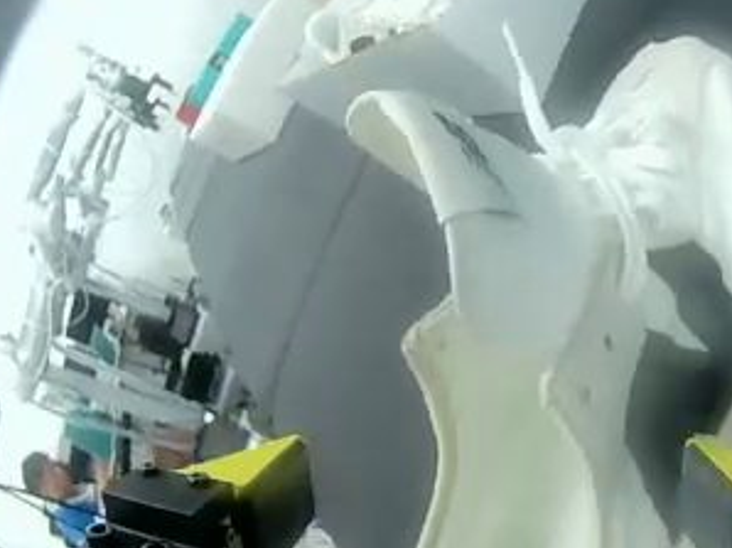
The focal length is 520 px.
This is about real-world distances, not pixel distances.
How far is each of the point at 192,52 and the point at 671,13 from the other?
4.26m

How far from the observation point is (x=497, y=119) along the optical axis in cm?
37.2

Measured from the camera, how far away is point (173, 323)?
324.1 centimetres

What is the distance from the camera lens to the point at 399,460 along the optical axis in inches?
13.53

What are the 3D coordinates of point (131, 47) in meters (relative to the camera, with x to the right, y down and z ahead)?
(-2.014, -1.740, 3.640)

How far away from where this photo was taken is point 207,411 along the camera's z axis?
2069 millimetres

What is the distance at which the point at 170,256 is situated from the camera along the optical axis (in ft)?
12.86

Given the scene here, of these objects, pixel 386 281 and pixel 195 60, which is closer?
pixel 386 281

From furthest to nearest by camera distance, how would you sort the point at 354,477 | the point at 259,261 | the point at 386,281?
1. the point at 259,261
2. the point at 386,281
3. the point at 354,477

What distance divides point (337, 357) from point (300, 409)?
0.08m

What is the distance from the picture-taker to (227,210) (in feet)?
3.83

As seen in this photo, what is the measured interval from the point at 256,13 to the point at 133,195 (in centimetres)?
177.0

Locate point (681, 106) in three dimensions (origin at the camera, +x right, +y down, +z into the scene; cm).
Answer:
(11.7, -6.5, 16.3)

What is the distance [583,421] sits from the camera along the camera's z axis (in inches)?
4.58

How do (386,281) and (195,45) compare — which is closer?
(386,281)

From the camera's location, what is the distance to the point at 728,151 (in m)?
0.14

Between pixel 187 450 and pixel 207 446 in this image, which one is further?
pixel 187 450

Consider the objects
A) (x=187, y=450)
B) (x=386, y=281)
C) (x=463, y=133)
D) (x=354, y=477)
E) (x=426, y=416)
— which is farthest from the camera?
(x=187, y=450)

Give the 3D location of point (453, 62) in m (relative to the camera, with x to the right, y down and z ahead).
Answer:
(0.054, -0.142, 0.326)

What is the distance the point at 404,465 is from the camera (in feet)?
1.10

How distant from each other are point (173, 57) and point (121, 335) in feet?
7.10

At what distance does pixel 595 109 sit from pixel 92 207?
127.86 inches

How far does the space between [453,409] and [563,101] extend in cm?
24.6
